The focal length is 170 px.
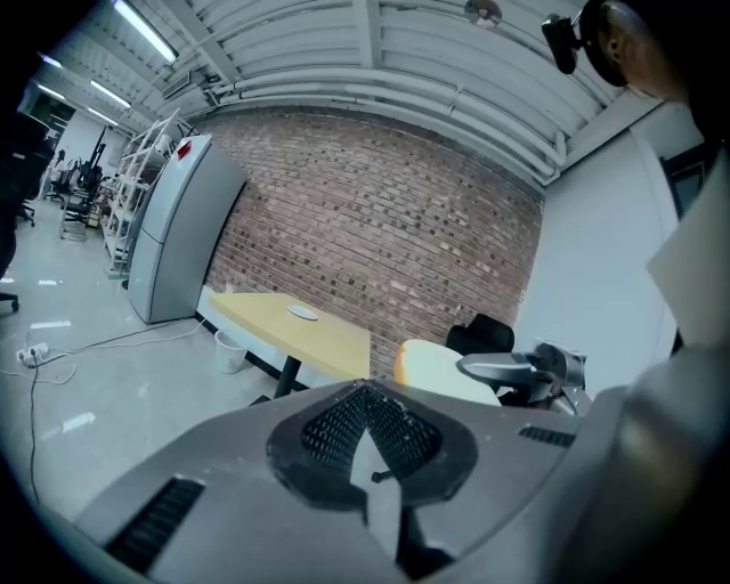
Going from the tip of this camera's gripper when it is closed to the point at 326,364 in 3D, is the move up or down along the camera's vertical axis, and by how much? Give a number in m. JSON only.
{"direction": "down", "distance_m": 0.159}

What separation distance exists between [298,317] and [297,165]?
145.9 centimetres

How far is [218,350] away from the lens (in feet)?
3.351

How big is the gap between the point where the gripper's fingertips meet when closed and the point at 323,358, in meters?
0.437

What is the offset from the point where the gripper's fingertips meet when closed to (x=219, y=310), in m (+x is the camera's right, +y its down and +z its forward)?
(-0.521, 0.011, 0.390)

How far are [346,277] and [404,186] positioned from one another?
34.97 inches

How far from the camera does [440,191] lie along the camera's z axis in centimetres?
123.7

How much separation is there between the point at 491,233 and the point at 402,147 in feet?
3.552

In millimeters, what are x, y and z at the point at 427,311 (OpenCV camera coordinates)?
(466, 146, 1249)

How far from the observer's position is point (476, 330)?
3.511 feet

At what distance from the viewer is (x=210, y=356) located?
109.2 cm

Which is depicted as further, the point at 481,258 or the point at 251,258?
the point at 251,258

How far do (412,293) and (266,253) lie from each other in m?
1.261

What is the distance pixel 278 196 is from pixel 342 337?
1396 millimetres

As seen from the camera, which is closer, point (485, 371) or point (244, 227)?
point (485, 371)

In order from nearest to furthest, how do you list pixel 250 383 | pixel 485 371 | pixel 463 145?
pixel 485 371, pixel 250 383, pixel 463 145

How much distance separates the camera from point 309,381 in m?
1.345

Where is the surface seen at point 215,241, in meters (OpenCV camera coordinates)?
(-1.467, -0.504, 1.333)

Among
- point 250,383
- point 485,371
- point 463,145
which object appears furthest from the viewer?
point 463,145

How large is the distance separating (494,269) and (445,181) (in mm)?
840

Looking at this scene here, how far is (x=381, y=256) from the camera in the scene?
1.273 m

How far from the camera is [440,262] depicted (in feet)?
4.066

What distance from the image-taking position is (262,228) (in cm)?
136.2

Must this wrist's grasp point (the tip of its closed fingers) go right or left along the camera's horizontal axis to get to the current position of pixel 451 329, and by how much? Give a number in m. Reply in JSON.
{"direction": "right", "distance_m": 0.618}

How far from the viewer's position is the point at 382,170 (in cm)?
127.4

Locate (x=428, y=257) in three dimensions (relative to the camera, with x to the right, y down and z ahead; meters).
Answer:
(0.478, -0.269, 1.247)
